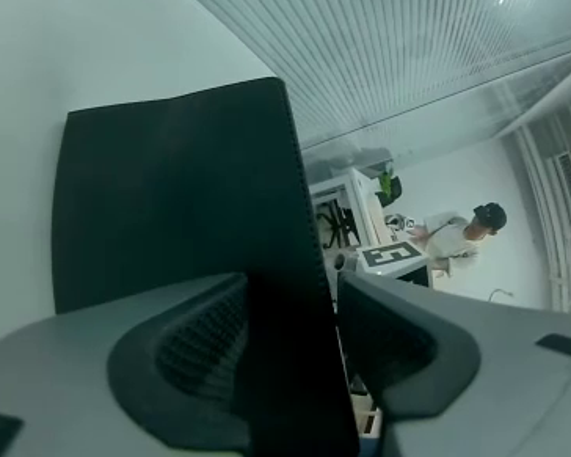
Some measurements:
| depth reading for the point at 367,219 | 53in. |
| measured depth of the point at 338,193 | 61in. |
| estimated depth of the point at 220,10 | 13in. |
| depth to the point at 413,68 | 27in. |
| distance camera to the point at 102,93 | 6in. |
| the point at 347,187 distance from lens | 54in. |
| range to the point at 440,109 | 46in. |
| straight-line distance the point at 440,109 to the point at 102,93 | 64in. |
